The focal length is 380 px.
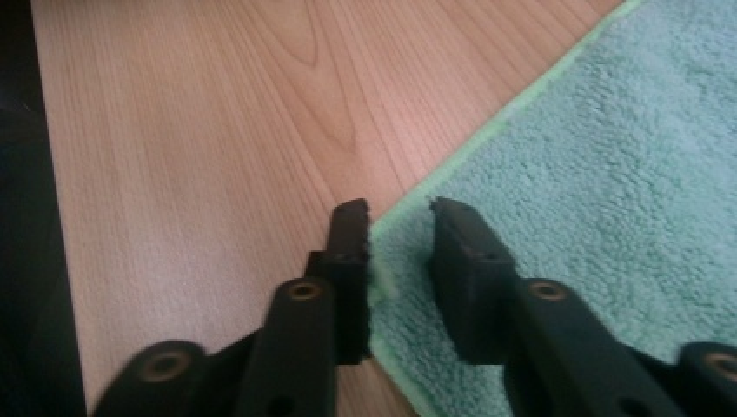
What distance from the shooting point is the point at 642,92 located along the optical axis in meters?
0.129

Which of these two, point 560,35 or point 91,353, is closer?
point 91,353

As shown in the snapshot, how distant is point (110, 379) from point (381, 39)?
0.144m

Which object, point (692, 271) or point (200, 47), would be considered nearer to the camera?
point (692, 271)

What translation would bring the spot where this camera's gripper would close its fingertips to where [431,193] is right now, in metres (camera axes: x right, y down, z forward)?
(0.012, -0.011, 0.009)

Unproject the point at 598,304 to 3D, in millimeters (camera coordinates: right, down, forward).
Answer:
(58, 25, 95)

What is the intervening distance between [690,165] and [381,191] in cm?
9.8

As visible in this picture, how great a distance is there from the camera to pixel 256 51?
0.146 m

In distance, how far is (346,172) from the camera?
0.126m

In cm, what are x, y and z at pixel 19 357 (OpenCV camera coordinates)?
(-10.3, 4.4, 11.1)

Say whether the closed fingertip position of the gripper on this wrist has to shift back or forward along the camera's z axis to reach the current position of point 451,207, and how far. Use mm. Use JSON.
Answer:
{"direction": "back", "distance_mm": 23}

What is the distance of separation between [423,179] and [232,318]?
0.073 meters

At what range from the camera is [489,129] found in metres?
0.128

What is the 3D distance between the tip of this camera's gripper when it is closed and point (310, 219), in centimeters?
2.9

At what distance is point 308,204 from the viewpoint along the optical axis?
0.123m

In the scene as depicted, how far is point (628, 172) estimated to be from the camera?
0.119 metres

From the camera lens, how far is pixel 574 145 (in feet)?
0.406

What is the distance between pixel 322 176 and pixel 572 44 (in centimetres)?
10.4

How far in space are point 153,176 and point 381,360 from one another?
0.325 feet

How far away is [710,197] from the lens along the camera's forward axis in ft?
0.377

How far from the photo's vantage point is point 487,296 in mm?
71

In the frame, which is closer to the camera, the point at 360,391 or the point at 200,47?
the point at 360,391

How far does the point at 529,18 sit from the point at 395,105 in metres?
0.064

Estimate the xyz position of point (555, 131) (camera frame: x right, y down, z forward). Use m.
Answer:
(0.063, -0.026, 0.126)

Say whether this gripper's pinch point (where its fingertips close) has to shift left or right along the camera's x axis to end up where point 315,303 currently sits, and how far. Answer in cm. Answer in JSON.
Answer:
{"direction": "left", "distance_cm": 1.8}
